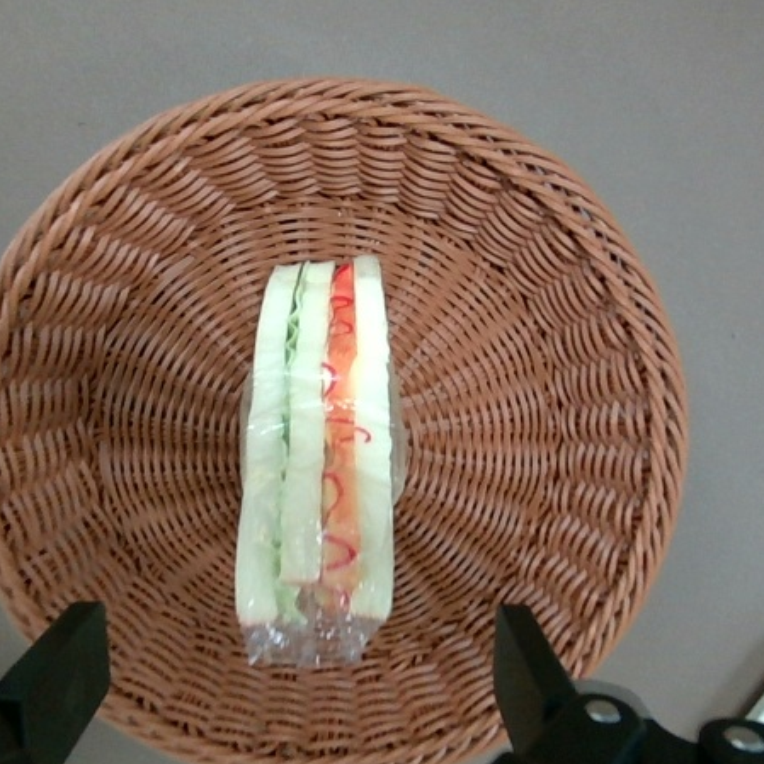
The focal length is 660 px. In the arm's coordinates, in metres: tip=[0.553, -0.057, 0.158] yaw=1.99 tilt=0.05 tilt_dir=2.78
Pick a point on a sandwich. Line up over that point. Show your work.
Sandwich: pixel (319, 480)
Spot straight below the gripper: (309, 564)
Error right in the picture ≈ 0.003 m
Error up in the picture ≈ 0.022 m
Picture right, in the arm's axes = (cos(yaw), sin(yaw)) = (cos(1.99), sin(1.99)) = (-0.407, 0.913)
Picture up, in the arm's axes = (-sin(yaw), cos(yaw)) = (-0.913, -0.407)
Move = error right × picture right + error up × picture up = 0.003 × (-0.407, 0.913) + 0.022 × (-0.913, -0.407) = (-0.021, -0.006) m
Target = tip + move = (0.553, -0.057) + (-0.021, -0.006) = (0.532, -0.063) m
Distance to move = √((-0.021)² + (-0.006)²) = 0.022 m
Already lined up (within 0.02 m)? 0.022 ≥ 0.02, so no
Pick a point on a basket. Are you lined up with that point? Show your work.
Basket: pixel (63, 327)
Spot straight below the gripper: (309, 564)
Error right in the picture ≈ -0.104 m
Error up in the picture ≈ 0.071 m
Picture right, in the arm's axes = (cos(yaw), sin(yaw)) = (cos(1.99), sin(1.99)) = (-0.407, 0.913)
Picture up, in the arm's axes = (-sin(yaw), cos(yaw)) = (-0.913, -0.407)
Move = error right × picture right + error up × picture up = -0.104 × (-0.407, 0.913) + 0.071 × (-0.913, -0.407) = (-0.022, -0.124) m
Target = tip + move = (0.553, -0.057) + (-0.022, -0.124) = (0.531, -0.181) m
Distance to move = √((-0.022)² + (-0.124)²) = 0.126 m
Lined up (within 0.02 m)? 0.126 ≥ 0.02, so no
